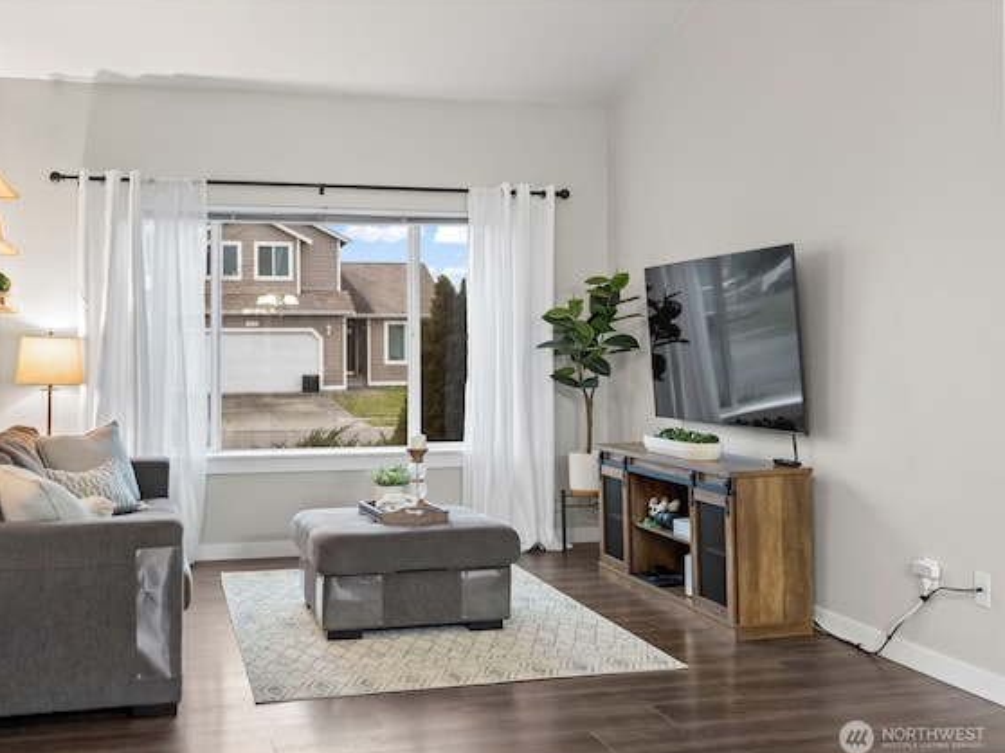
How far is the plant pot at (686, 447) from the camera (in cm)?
484.0
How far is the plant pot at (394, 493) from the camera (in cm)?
550.4
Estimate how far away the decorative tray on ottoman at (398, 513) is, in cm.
442.6
